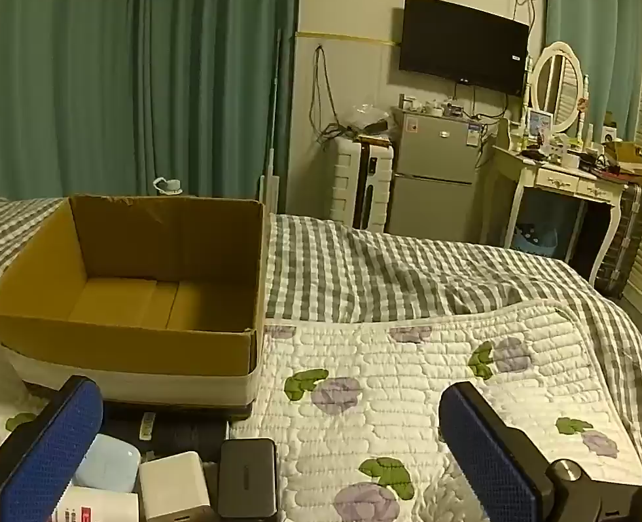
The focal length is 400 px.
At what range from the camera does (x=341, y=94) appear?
205.4cm

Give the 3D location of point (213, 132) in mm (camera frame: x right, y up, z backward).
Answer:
(-606, 744, -2192)

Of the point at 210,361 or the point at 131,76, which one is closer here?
the point at 210,361

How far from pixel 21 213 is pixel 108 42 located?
160.9cm

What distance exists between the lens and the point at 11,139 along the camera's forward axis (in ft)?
3.595

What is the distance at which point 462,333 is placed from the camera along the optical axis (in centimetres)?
41.7

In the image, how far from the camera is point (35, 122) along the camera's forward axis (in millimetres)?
1202

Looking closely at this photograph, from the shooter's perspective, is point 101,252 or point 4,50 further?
point 4,50

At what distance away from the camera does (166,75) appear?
2.029m

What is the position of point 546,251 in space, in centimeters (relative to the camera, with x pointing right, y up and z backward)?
(120.8, 5.3, -191.4)

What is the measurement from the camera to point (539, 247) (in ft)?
6.243

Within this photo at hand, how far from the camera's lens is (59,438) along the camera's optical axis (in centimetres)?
7.2

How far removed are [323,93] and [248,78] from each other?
43.4 cm

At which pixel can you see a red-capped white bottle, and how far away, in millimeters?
(101, 512), 204 millimeters

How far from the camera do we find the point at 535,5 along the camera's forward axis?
5.816 feet

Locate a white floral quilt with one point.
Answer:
(438, 447)

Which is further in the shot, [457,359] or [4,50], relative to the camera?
[4,50]

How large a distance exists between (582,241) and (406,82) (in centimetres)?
144.2

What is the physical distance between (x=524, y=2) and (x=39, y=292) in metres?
2.572

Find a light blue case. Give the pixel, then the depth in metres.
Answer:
[107,463], 0.246 metres

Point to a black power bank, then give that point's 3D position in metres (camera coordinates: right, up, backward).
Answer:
(248, 479), at (-0.047, -0.151, -0.247)
